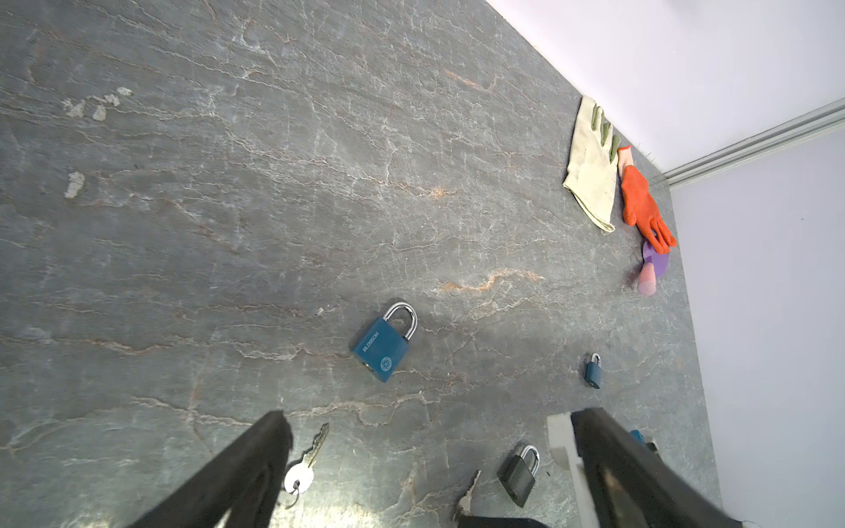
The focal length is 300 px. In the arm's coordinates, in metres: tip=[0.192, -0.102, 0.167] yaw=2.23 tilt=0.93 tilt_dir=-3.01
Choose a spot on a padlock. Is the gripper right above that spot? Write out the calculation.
Padlock: pixel (380, 349)
Where the gripper would land: (305, 390)
Error right in the image ≈ 0.051 m
Error up in the image ≈ 0.028 m
Image right, in the arm's axes = (cos(yaw), sin(yaw)) = (cos(2.23), sin(2.23)) = (-0.612, 0.790)
Image up, in the arm's axes = (-sin(yaw), cos(yaw)) = (-0.790, -0.612)
Move = error right * image right + error up * image up = 0.051 * (-0.612, 0.790) + 0.028 * (-0.790, -0.612) = (-0.053, 0.023) m
Target = tip + move = (0.192, -0.102) + (-0.053, 0.023) = (0.139, -0.079) m
Distance to move = sqrt((-0.053)^2 + 0.023^2) = 0.058 m
Lined up (within 0.02 m)? 0.058 >= 0.02, so no
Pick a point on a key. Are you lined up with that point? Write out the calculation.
Key: pixel (300, 474)
Where the gripper would land: (305, 390)
Error right in the image ≈ 0.001 m
Error up in the image ≈ -0.050 m
Image right, in the arm's axes = (cos(yaw), sin(yaw)) = (cos(2.23), sin(2.23)) = (-0.612, 0.790)
Image up, in the arm's axes = (-sin(yaw), cos(yaw)) = (-0.790, -0.612)
Move = error right * image right + error up * image up = 0.001 * (-0.612, 0.790) + (-0.050) * (-0.790, -0.612) = (0.039, 0.031) m
Target = tip + move = (0.192, -0.102) + (0.039, 0.031) = (0.231, -0.071) m
Distance to move = sqrt(0.039^2 + 0.031^2) = 0.050 m
Lined up (within 0.02 m)? 0.050 >= 0.02, so no
